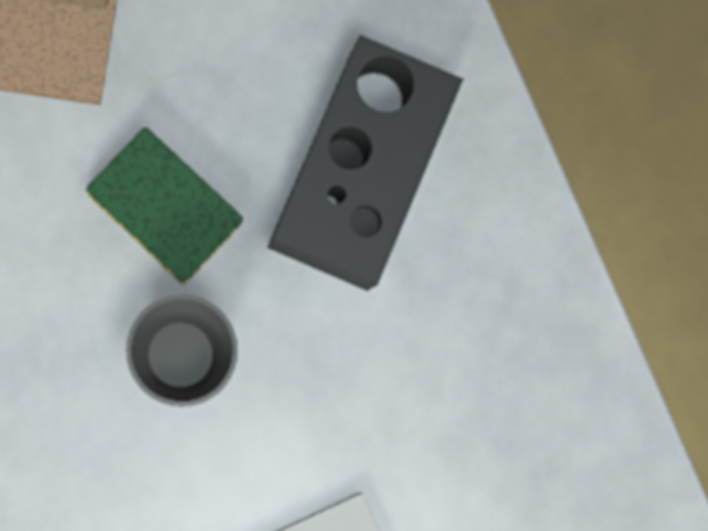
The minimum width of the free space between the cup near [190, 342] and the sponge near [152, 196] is 0.018 m.
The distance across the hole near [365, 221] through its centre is 0.020 m.
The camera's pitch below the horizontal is 81 deg.
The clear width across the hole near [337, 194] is 0.012 m.
